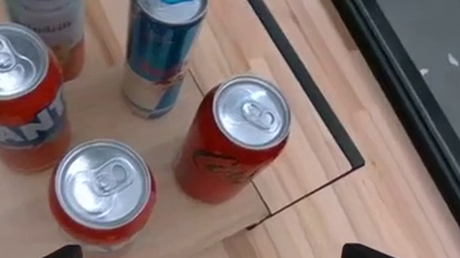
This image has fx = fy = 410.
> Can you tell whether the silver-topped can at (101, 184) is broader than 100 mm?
No.
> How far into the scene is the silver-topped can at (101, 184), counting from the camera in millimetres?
238
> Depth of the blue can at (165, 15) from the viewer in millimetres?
268
